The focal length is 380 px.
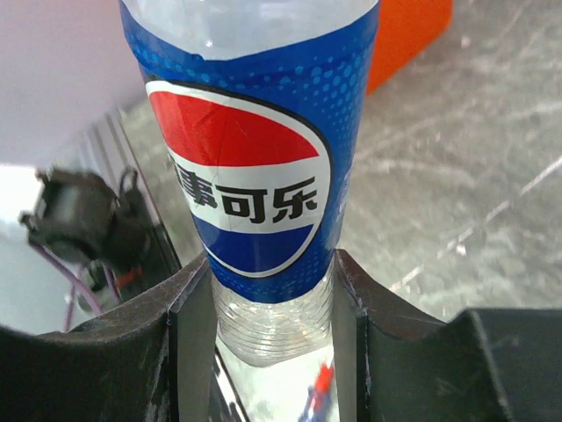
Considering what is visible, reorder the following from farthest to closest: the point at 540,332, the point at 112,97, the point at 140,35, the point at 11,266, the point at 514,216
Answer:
the point at 112,97, the point at 11,266, the point at 514,216, the point at 140,35, the point at 540,332

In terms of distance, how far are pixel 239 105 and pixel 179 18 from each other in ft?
0.051

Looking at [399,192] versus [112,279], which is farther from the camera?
[112,279]

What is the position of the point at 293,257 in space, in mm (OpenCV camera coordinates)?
(3, 12, 97)

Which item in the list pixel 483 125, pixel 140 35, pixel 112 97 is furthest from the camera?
pixel 112 97

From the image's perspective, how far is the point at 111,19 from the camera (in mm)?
566

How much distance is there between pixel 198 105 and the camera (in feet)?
0.216

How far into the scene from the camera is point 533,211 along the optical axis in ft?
1.097

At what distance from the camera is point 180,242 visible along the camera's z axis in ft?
1.598

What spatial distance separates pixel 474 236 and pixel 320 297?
27.8cm

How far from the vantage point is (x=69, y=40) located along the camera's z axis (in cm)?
56.3

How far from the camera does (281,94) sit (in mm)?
64

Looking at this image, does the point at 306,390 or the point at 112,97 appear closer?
the point at 306,390

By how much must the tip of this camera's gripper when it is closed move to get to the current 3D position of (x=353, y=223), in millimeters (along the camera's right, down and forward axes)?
(77, -5, 252)

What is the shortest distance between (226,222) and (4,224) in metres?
0.366

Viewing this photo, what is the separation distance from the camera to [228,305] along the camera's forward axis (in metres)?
0.120

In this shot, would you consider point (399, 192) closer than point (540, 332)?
No

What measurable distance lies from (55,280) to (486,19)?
0.660 metres

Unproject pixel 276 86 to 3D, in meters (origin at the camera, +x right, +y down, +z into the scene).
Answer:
(-0.001, -0.020, 0.063)

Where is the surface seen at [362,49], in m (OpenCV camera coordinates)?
(0.015, -0.029, 0.068)

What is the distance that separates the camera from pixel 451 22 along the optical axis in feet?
1.510

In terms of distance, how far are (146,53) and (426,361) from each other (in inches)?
2.51

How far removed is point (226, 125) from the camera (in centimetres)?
6.7

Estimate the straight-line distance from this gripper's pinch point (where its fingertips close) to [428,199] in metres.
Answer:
0.275

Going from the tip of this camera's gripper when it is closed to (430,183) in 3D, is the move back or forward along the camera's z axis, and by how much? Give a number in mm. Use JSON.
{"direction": "forward", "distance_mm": 235}

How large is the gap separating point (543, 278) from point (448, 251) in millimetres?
78

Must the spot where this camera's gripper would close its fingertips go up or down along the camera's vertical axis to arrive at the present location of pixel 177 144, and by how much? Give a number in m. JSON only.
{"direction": "up", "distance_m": 0.031}
